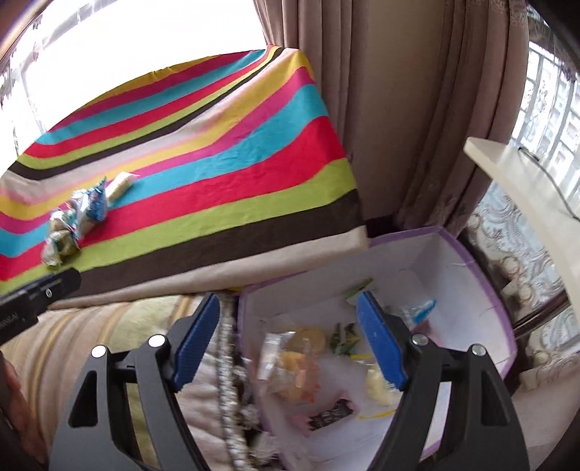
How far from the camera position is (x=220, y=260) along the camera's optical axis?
0.726ft

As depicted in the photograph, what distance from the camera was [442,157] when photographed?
0.57 metres

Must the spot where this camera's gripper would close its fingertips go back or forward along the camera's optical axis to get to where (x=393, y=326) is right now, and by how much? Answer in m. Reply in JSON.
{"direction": "back", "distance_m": 0.050}

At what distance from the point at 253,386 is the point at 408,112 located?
0.81 meters

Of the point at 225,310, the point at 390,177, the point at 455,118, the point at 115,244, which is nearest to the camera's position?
the point at 225,310

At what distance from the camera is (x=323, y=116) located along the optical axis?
270mm

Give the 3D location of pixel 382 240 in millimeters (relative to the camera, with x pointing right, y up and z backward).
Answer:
(121, -2, -272)

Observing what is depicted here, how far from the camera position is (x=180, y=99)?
47.9 cm

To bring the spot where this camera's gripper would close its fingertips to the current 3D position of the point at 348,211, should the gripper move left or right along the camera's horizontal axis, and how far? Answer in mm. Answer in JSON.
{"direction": "right", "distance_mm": 67}

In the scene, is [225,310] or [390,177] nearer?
[225,310]

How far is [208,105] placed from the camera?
0.43m

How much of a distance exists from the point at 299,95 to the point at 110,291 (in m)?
0.36

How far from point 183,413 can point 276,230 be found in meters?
0.20

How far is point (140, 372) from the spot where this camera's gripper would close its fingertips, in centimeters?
9.3

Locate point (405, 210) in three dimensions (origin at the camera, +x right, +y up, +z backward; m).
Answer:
(0.519, 0.124, -0.893)

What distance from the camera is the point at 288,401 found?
207 millimetres

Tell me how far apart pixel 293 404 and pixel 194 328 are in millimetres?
215

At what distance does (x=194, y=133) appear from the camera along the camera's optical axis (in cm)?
39.9

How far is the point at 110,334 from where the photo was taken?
12.9 cm

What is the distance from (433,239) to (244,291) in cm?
28.7

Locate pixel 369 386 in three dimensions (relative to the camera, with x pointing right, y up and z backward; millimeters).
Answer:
(104, -193, -230)

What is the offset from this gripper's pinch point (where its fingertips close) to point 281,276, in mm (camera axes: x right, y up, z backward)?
(-9, -6, -118)

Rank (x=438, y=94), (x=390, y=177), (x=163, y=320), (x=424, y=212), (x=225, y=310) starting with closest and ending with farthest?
(x=163, y=320) < (x=225, y=310) < (x=438, y=94) < (x=424, y=212) < (x=390, y=177)

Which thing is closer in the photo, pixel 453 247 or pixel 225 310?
pixel 225 310

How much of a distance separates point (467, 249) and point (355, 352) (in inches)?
39.07

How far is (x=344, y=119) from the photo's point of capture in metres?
0.54

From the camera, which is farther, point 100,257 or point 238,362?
point 100,257
